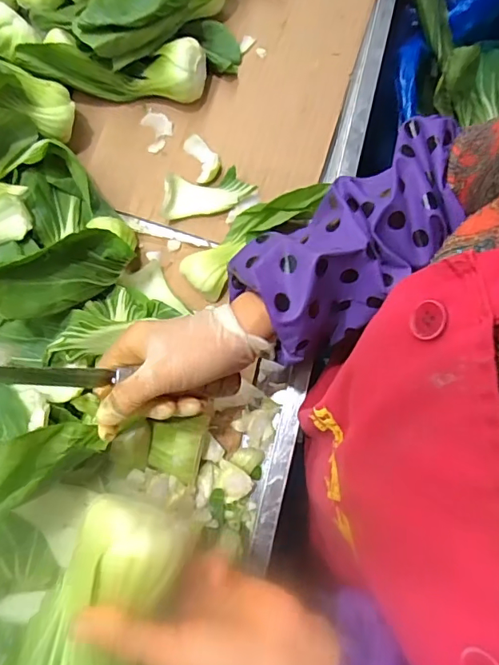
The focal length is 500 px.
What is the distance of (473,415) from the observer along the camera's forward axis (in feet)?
0.678

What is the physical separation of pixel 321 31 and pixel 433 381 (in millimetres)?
475

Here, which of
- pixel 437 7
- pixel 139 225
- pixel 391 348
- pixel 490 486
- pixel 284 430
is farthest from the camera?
pixel 437 7

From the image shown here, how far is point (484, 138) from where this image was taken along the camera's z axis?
0.308 meters

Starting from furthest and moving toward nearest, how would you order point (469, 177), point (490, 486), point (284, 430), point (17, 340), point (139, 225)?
1. point (139, 225)
2. point (284, 430)
3. point (17, 340)
4. point (469, 177)
5. point (490, 486)

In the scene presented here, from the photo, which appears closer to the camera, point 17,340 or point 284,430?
point 17,340

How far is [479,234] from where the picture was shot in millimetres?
237

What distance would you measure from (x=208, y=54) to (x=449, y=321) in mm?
425

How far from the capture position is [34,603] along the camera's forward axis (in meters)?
0.405

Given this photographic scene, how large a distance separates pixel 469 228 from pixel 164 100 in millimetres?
392

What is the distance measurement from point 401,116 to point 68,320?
42.0cm

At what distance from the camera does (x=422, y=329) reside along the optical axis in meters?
0.231

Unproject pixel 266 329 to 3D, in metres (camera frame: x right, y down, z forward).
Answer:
(0.012, -0.003, 0.340)

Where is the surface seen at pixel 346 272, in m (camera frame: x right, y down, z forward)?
(0.067, -0.042, 0.342)

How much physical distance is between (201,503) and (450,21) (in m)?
0.664

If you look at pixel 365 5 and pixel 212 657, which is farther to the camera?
pixel 365 5

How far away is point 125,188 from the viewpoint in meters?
0.510

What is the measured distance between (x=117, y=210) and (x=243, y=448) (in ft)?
0.887

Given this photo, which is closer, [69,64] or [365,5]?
[69,64]

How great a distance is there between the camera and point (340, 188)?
0.364 meters

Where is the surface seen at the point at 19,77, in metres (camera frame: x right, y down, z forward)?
(-0.209, -0.233, 0.440)

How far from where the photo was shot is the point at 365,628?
280 mm

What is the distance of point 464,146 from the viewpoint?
32.9cm
